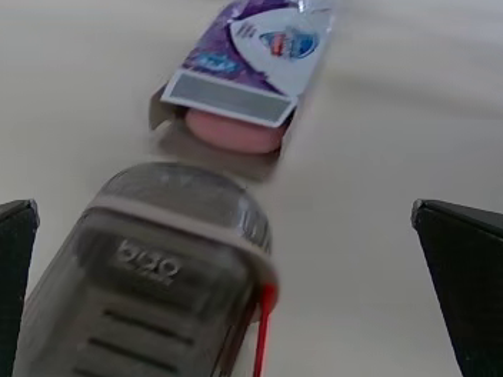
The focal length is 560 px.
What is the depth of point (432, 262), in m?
0.10
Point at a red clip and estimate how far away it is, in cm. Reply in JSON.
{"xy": [270, 294], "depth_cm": 18.6}
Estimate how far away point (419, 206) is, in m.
0.10
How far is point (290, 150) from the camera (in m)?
0.28
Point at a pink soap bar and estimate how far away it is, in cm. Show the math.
Position in the image: (223, 132)
Endpoints: (186, 124), (280, 144)
Apparent size = sqrt((280 - 186)**2 + (144 - 124)**2) = 96 px
Physical size ~ 4.5 cm
Depth = focal length * physical size / apparent size = 560 * 4.5 / 96 = 26.2 cm
